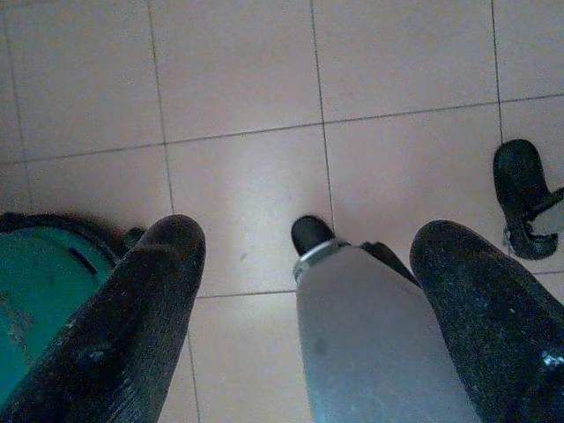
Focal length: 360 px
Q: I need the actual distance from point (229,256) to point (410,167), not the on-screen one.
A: ~34.9 centimetres
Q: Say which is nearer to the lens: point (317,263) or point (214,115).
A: Pretty sure it's point (317,263).
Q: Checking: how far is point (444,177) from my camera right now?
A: Looks like 58.7 centimetres.
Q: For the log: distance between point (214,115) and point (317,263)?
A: I get 32.7 centimetres.
